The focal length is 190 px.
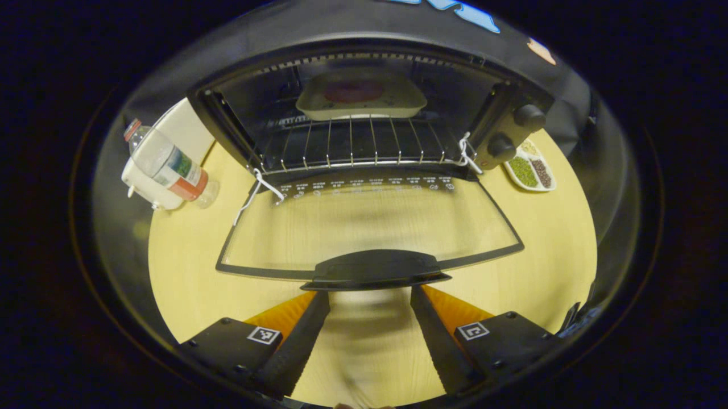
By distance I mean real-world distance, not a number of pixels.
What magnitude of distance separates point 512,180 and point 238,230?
411 millimetres

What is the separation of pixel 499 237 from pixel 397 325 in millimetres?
165

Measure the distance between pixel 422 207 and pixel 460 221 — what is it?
0.05 meters

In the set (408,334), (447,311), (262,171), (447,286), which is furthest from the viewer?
(262,171)

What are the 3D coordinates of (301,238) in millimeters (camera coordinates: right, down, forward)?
(-69, 37, 186)

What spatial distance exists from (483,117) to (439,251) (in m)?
0.17

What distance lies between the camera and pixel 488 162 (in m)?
0.19

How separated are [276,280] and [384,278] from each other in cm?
12.2

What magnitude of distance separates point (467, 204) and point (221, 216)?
337mm

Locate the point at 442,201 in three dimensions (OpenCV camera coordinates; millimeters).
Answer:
(92, -9, 203)

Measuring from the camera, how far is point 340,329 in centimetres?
14.5

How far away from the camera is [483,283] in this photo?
0.523ft

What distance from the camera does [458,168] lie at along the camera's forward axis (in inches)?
7.93

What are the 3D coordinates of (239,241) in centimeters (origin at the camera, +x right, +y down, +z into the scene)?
(-15.5, 4.6, 18.3)

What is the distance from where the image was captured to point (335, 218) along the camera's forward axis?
0.641 feet

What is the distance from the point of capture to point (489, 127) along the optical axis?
0.451 ft

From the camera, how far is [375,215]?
0.20 m

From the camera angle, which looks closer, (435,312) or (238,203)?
(435,312)

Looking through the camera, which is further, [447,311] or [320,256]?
[320,256]

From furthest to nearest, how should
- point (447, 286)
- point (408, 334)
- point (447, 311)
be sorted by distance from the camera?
point (447, 286) → point (408, 334) → point (447, 311)

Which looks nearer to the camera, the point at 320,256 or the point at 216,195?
the point at 320,256

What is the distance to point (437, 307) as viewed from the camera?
3.79 inches

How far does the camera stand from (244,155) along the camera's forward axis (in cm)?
16.6
